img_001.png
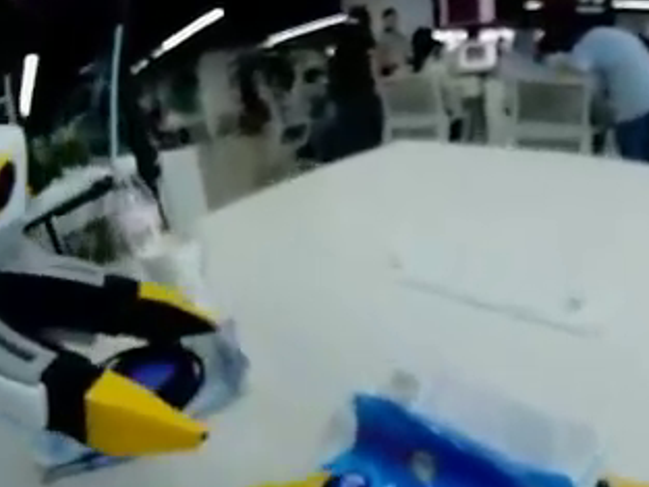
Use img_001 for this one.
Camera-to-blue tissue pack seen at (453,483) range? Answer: 19.3 cm from the camera.
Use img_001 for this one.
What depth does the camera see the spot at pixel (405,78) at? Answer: Approximately 288.1 cm.
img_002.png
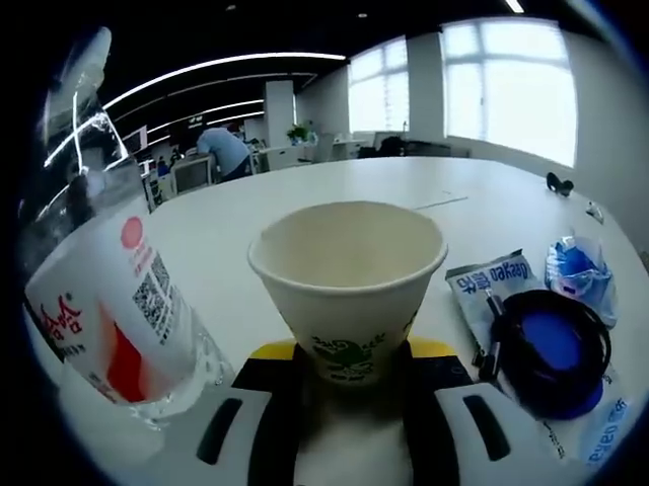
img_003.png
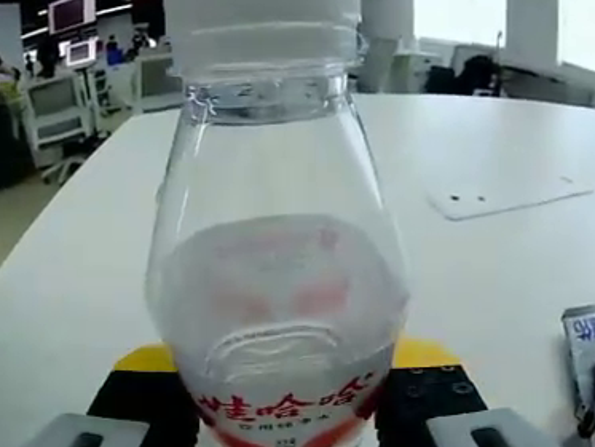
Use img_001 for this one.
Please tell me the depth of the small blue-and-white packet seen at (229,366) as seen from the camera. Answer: The small blue-and-white packet seen at (229,366) sits about 33.5 cm away.
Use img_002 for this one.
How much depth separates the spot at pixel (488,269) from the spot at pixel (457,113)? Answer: It's 186.9 cm farther away.
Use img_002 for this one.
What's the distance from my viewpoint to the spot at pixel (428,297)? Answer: About 16.1 cm from the camera.
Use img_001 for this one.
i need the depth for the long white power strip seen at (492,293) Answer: Roughly 37.8 cm from the viewpoint.
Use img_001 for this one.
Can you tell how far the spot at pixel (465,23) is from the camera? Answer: 311.3 cm or so.
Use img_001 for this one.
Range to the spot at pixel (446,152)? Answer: The depth is 96.5 cm.
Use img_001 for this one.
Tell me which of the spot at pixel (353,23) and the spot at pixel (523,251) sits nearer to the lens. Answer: That would be the spot at pixel (523,251).
